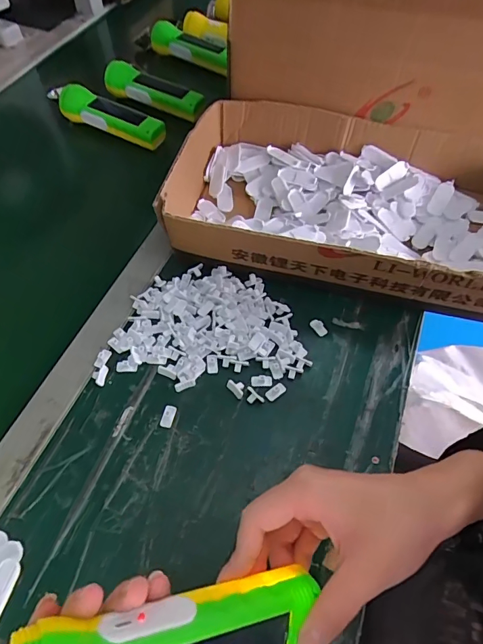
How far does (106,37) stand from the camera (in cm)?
89.3

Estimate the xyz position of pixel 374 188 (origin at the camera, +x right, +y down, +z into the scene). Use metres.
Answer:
(0.172, -0.173, 0.548)

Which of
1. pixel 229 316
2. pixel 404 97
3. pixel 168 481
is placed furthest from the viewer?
pixel 404 97

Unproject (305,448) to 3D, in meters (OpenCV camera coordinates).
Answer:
(0.060, 0.118, 0.395)

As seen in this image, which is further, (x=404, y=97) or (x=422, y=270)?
(x=404, y=97)

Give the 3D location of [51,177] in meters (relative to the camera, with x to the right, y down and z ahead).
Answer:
(-0.443, -0.336, 0.986)

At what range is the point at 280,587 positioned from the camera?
24.7 cm

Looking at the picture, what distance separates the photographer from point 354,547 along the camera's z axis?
24.3cm

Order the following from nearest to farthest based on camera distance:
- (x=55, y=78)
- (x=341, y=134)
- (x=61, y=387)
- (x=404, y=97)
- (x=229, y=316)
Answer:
(x=61, y=387)
(x=229, y=316)
(x=404, y=97)
(x=341, y=134)
(x=55, y=78)

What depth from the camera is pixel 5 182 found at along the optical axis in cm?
94.8

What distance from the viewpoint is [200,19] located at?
2.467ft

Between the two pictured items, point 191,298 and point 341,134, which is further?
point 341,134

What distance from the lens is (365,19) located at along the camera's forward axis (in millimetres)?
420

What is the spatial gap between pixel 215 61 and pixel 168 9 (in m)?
0.304

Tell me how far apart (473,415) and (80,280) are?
94.3 centimetres

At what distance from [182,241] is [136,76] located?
0.394 metres

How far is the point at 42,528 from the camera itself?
35.1 centimetres

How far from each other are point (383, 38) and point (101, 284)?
2.908 feet

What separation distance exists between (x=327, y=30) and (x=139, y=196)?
0.646 meters

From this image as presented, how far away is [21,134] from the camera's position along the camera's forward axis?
0.905 m

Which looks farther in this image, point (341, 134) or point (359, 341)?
point (341, 134)

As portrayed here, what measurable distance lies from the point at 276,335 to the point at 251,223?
13.8 cm

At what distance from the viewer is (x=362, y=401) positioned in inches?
16.54
